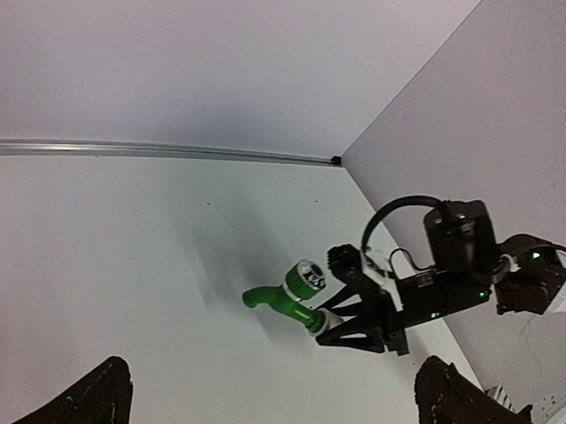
Q1. Depth to pixel (x=279, y=24), please.
a. 475 millimetres b. 305 millimetres
A1. a

Q2. For this image, is pixel (x=63, y=238) less than 180 millimetres away from the camera?
a. No b. Yes
A2. a

Q3. How far would I have to move to get from pixel (x=279, y=24) to pixel (x=552, y=169) in a straight line?
a. 175 millimetres b. 328 millimetres c. 615 millimetres
A3. c

